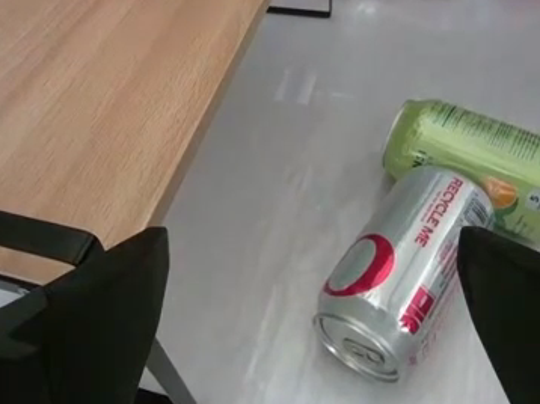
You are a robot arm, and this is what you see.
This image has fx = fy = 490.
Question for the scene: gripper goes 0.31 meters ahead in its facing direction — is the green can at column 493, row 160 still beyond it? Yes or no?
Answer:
No.
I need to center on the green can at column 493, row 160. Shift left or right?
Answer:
Right.
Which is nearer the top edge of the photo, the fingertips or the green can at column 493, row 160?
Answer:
The green can at column 493, row 160.
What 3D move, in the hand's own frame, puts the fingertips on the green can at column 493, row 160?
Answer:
0.132 meters to the right / 0.047 meters down / 0.188 meters forward.
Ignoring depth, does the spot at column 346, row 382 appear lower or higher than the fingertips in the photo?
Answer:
Lower.
